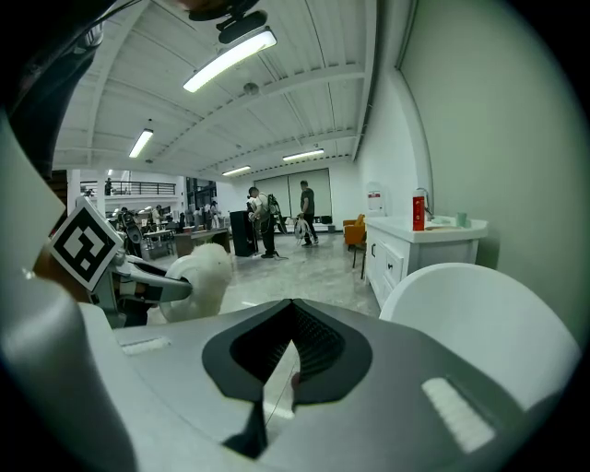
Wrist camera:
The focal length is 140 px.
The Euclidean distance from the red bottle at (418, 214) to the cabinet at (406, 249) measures 0.18m.
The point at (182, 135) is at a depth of 2.02m.
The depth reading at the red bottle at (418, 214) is 0.53m.
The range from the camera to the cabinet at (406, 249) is 0.55m.
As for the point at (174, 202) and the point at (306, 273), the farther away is the point at (174, 202).
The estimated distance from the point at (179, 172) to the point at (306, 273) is 4.77m.
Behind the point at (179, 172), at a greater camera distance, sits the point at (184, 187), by 0.81m.
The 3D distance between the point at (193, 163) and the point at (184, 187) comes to 1.31m.
